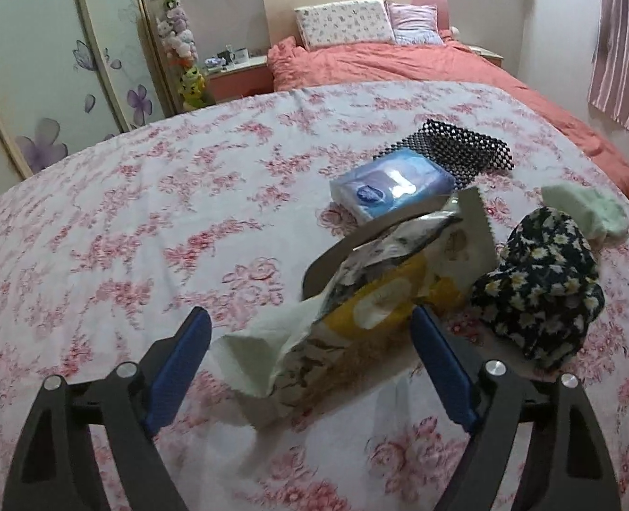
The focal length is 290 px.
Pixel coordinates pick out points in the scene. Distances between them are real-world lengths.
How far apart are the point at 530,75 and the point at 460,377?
3407 mm

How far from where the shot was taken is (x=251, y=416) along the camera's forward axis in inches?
4.45

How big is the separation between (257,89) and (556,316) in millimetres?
2007

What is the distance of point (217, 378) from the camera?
0.131m

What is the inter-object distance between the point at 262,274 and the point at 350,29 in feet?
6.683

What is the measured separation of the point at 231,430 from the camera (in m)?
0.114

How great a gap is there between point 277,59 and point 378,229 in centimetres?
171.8

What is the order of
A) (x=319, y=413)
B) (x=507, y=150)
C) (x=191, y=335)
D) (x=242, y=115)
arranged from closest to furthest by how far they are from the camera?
(x=191, y=335) → (x=319, y=413) → (x=507, y=150) → (x=242, y=115)

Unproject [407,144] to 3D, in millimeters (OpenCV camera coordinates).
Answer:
(87, -102, 246)

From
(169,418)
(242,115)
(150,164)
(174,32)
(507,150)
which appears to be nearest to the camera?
(169,418)

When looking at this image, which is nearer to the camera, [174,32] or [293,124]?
[293,124]

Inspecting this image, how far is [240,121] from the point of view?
1.028ft

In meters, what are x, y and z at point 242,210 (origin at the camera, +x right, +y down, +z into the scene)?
(-0.053, -0.033, 0.208)

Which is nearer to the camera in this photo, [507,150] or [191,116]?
[507,150]

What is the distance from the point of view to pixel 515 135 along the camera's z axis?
257 millimetres

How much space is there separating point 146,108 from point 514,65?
340.0 centimetres

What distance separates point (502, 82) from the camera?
1.098m

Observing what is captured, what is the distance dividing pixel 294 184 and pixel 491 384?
0.193m

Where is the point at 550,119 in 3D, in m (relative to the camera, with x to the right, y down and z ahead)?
(1.011, -0.557, 0.827)

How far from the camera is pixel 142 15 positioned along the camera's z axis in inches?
48.79

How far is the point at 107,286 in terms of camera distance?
0.172m

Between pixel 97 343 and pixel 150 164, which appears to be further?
pixel 150 164

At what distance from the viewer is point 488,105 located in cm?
31.2
